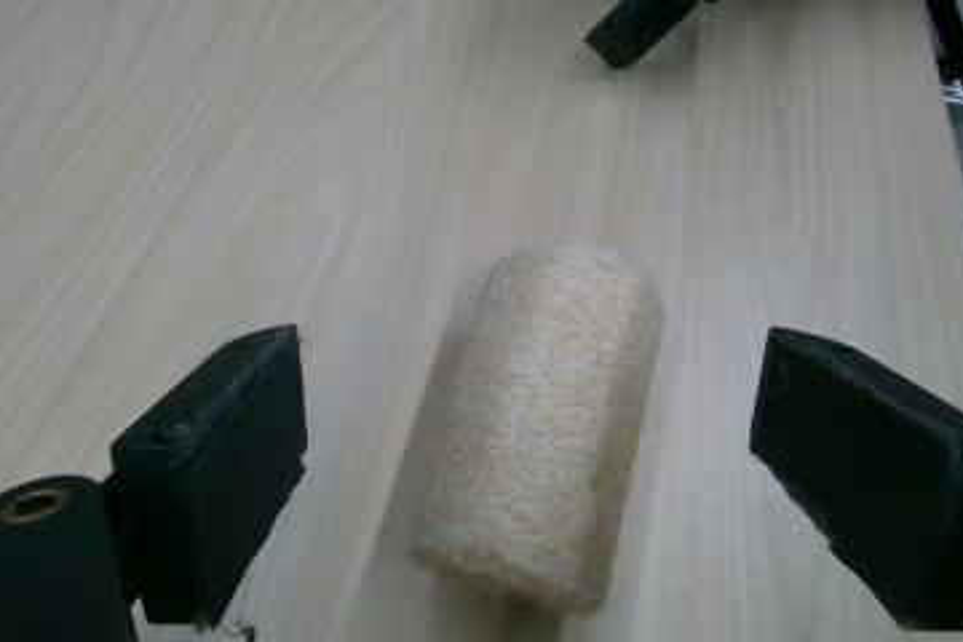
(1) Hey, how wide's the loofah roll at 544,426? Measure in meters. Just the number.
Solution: 0.047
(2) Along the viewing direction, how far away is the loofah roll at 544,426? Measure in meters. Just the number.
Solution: 0.123
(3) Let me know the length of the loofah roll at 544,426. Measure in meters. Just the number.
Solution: 0.081
